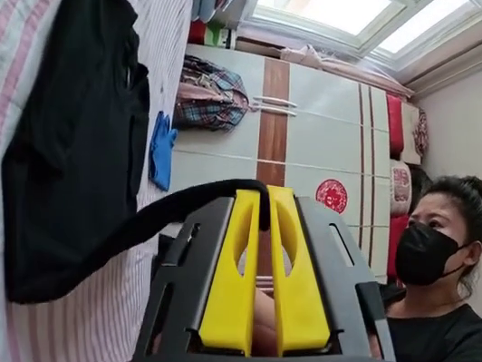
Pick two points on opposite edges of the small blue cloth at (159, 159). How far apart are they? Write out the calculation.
Physical size ≈ 24.0 cm
Edge pixels: (156, 186), (166, 116)
Size in the image = sqrt((166 - 156)^2 + (186 - 116)^2) = 71 px
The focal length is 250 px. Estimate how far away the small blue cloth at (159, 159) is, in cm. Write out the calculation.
Distance = focal length * physical size / size in the image = 250 * 24.0 / 71 = 84.5 cm
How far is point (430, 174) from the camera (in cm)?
229.2
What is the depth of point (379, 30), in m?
2.030
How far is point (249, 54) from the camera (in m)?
1.934
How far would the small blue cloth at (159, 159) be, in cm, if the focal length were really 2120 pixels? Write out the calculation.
Distance = focal length * physical size / size in the image = 2120 * 24.0 / 71 = 716.6 cm
